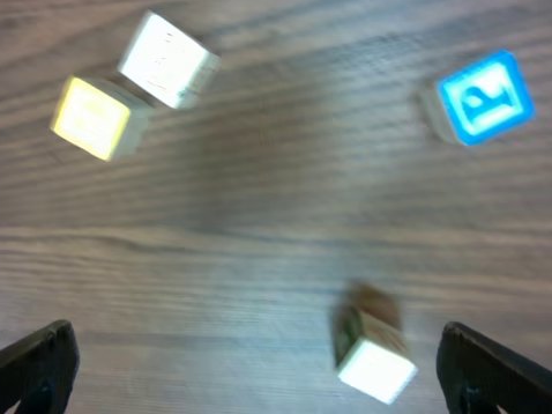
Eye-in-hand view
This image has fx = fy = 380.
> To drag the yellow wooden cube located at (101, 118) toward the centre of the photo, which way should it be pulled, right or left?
right
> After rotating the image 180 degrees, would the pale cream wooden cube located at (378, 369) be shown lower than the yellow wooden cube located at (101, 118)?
no
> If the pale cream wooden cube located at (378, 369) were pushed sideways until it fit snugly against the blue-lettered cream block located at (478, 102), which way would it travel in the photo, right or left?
right
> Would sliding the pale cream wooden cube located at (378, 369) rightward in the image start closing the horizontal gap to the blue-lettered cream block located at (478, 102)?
yes
